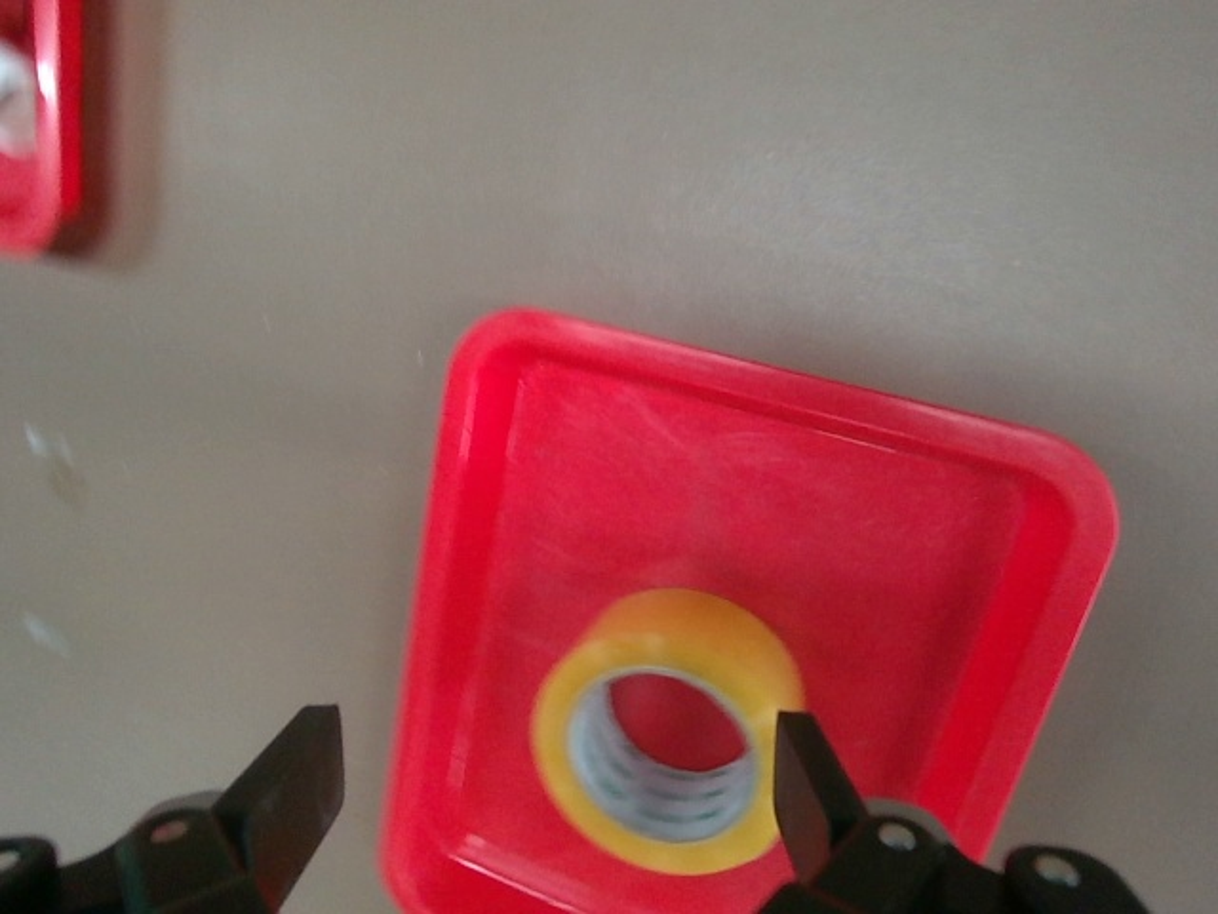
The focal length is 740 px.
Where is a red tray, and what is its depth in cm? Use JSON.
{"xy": [920, 547], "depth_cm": 30.3}
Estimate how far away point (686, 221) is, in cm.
30.4
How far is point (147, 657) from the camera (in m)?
0.45
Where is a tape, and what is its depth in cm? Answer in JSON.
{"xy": [661, 817], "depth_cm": 32.4}
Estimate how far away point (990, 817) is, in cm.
29.2
